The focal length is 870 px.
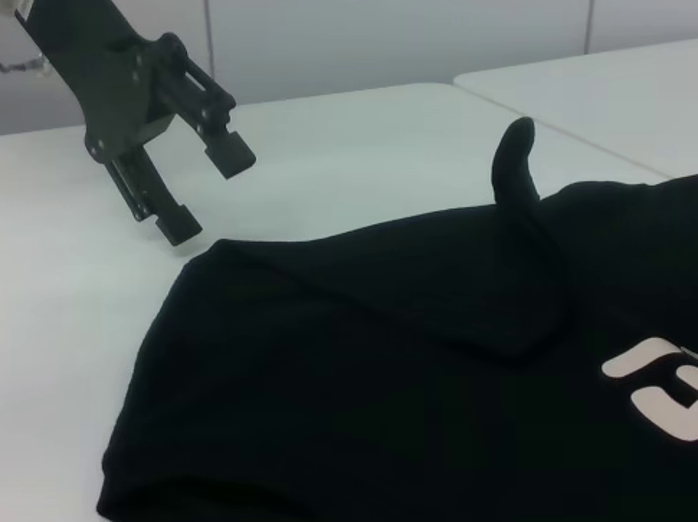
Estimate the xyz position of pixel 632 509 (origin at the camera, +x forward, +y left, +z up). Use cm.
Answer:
(30.7, -9.9, -8.7)

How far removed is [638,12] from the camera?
3.092ft

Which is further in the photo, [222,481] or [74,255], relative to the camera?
[74,255]

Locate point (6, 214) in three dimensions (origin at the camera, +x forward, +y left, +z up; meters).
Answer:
(0.568, 0.222, 0.030)

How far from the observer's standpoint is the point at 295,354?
400 mm

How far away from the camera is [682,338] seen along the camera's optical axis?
0.404 m

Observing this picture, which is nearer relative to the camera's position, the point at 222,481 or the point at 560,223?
the point at 222,481

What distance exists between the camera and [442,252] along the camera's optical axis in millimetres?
483

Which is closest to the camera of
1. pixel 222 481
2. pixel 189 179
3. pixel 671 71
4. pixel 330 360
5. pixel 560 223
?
pixel 222 481

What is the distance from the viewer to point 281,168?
631 mm

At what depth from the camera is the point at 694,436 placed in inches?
13.36

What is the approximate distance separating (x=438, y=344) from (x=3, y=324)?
218 millimetres

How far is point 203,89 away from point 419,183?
218 millimetres

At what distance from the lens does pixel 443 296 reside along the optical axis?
1.455 feet

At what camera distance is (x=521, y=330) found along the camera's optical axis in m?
0.415

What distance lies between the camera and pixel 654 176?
1.934ft

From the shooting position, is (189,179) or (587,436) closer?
(587,436)

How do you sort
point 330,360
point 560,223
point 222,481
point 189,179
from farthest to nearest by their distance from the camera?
point 189,179 > point 560,223 > point 330,360 > point 222,481

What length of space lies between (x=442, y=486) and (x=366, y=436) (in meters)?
0.041

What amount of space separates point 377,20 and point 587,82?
207 millimetres

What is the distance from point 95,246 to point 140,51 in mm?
148

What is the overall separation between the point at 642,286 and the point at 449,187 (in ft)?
0.573

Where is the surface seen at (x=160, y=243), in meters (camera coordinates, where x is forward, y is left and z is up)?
(0.523, 0.113, 0.010)
